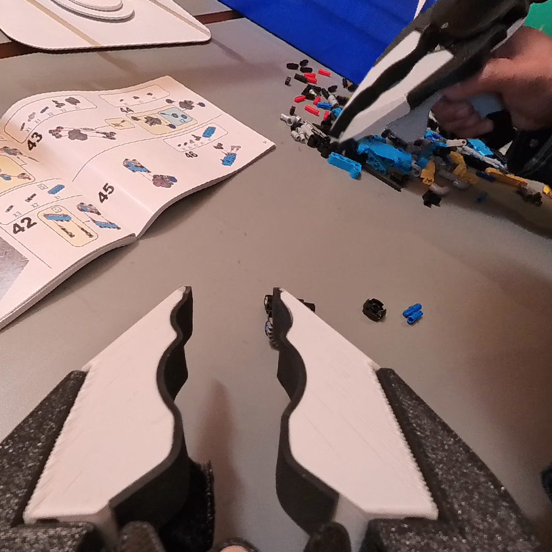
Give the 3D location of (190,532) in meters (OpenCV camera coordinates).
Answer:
(-0.036, 0.107, 0.138)

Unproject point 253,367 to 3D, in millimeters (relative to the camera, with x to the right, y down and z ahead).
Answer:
(-14, 53, 203)

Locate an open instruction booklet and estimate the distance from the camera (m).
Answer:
(10, 195), 0.203 m

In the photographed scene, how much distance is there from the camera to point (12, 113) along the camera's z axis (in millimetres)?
249

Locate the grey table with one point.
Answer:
(275, 219)

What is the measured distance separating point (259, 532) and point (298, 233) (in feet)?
0.671

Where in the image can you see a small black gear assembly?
(268, 311)

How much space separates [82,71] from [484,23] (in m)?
0.320

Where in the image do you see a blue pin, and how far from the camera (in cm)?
(411, 311), 27.3 cm

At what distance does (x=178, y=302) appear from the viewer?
11.9 cm

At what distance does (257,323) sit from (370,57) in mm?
419

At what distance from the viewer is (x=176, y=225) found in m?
0.254

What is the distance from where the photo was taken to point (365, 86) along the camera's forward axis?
38.0 centimetres

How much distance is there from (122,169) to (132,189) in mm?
19

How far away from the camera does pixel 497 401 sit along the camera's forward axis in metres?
0.252

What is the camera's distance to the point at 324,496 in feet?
0.208

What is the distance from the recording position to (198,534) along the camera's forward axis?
0.455ft

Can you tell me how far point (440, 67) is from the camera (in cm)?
33.7
